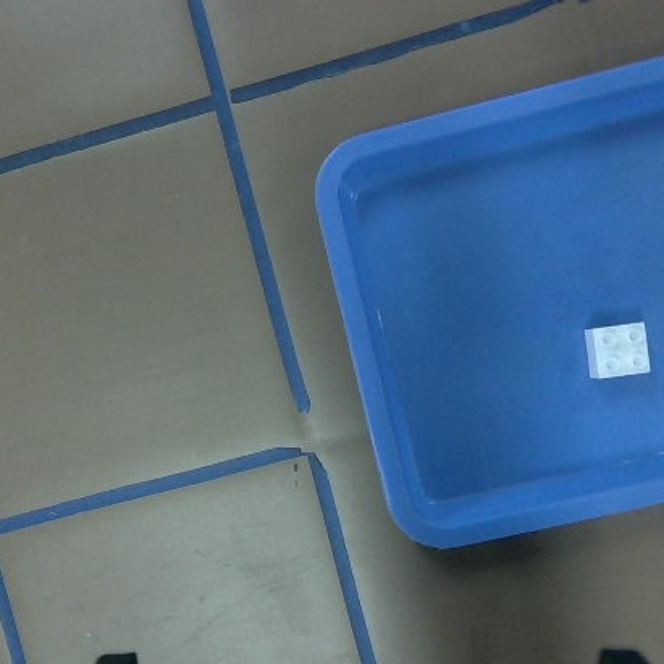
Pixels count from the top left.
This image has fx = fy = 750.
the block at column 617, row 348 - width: 4 cm.
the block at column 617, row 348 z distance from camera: 47 cm.
